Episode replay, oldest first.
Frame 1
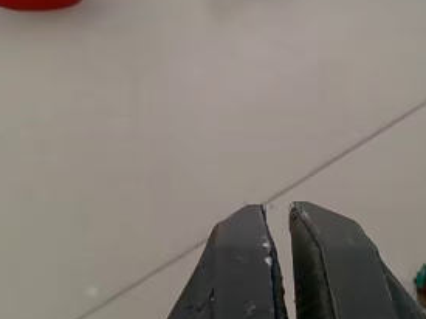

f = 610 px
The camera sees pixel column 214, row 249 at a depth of 7.9 cm.
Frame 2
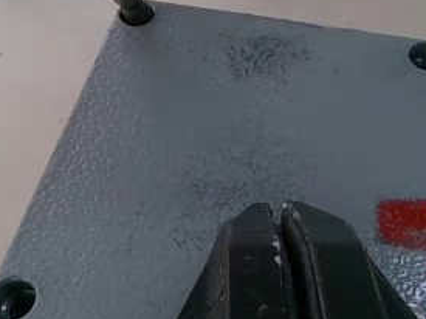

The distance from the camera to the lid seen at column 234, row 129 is 11.4 cm.
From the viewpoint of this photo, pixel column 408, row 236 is 10.1 cm away.
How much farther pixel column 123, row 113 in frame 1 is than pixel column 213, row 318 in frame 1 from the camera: 32.2 cm.
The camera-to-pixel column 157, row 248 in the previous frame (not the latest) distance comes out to 30.2 cm.
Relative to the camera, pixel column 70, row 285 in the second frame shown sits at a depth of 9.9 cm.
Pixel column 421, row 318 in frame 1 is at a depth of 7.0 cm.
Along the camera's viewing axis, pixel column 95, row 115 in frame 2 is 11.7 cm out.
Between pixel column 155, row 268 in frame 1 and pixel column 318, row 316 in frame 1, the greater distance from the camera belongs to pixel column 155, row 268 in frame 1.
